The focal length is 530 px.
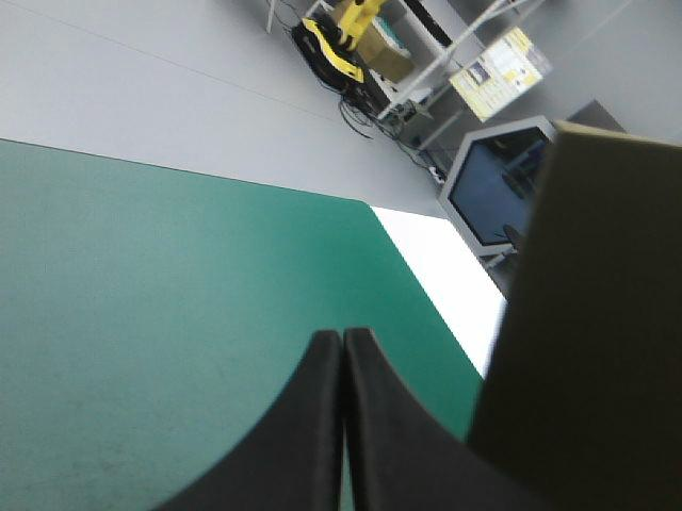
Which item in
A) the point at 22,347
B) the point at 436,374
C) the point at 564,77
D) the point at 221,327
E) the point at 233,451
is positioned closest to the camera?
the point at 233,451

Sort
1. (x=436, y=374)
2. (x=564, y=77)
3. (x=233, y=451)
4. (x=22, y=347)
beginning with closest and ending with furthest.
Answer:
(x=233, y=451) → (x=22, y=347) → (x=436, y=374) → (x=564, y=77)

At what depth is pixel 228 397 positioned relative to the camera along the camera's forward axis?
1.621 feet

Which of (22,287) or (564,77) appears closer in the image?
(22,287)

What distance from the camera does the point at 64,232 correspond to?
19.31 inches

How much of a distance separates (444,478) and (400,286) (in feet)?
2.791

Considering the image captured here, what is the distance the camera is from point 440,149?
4.938m

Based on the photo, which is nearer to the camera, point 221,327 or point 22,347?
point 22,347

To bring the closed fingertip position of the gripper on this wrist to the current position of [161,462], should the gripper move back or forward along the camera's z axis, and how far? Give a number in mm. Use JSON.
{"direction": "forward", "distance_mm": 291}

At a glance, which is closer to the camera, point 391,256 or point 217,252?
point 217,252

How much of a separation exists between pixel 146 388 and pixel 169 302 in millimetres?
98

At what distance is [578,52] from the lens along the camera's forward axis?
395.3cm

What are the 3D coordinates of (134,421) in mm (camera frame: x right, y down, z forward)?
(-159, 151, 419)

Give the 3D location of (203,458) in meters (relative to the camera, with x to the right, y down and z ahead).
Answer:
(-0.110, 0.189, 0.437)

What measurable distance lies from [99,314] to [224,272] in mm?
169

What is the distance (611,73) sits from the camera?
3.828 m

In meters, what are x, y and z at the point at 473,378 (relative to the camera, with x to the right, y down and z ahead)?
(0.224, 0.245, 0.868)

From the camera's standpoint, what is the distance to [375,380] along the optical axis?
0.091 m

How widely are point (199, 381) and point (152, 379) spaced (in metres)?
0.046

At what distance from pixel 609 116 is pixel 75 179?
4047 mm

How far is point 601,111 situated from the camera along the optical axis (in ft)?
12.669

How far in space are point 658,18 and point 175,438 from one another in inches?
168.83

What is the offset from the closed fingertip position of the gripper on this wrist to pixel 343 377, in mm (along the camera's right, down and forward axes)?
(0, -4, -23)

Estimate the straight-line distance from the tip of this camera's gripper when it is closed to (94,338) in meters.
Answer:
0.385

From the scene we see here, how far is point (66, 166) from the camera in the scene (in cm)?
54.8

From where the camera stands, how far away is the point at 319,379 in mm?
92

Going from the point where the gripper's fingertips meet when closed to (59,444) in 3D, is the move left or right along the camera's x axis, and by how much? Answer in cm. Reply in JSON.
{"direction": "left", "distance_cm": 19.4}
